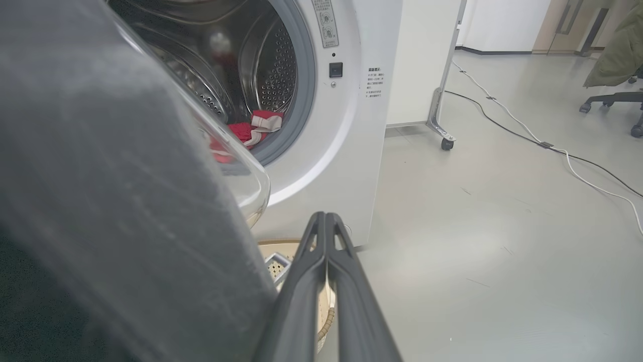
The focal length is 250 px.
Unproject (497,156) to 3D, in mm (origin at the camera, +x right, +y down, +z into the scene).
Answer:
(720, -144, 986)

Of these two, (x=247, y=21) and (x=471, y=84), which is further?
(x=471, y=84)

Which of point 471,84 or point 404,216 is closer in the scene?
point 404,216

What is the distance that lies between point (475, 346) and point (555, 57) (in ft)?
10.637

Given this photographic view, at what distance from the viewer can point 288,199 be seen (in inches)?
18.27

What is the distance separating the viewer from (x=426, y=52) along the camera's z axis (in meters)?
0.921

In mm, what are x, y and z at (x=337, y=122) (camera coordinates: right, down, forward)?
(26, -114, 403)

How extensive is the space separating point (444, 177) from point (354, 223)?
508 millimetres

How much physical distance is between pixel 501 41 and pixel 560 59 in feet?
2.296

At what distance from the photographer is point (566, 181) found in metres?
0.857

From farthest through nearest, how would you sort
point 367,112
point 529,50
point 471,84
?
1. point 529,50
2. point 471,84
3. point 367,112

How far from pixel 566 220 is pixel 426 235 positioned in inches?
17.76

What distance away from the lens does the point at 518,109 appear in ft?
4.374

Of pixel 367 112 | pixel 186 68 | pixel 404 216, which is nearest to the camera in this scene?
pixel 367 112

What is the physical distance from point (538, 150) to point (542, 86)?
1043mm

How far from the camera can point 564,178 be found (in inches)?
34.28

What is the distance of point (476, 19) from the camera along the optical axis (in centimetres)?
221.1

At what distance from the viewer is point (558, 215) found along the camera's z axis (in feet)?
2.385

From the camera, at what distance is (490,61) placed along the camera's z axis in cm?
215.3

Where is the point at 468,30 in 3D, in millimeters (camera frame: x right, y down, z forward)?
(1431, -1576, 2316)

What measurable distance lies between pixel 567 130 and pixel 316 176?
144.5cm

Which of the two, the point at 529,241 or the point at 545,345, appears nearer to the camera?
the point at 545,345

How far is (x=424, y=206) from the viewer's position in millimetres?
772
